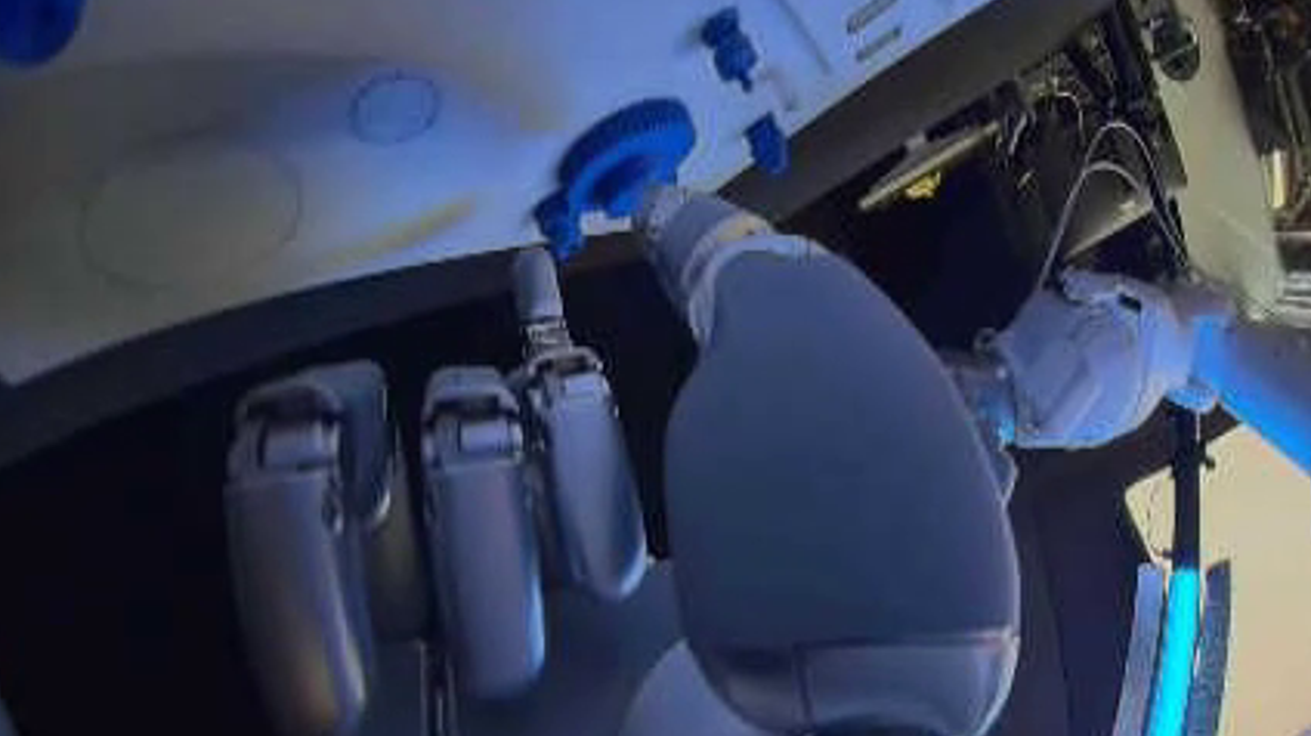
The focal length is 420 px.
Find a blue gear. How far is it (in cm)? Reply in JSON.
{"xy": [638, 143], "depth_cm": 15.4}
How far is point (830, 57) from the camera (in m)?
0.16
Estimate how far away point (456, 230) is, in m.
0.17
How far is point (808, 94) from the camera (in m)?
0.21
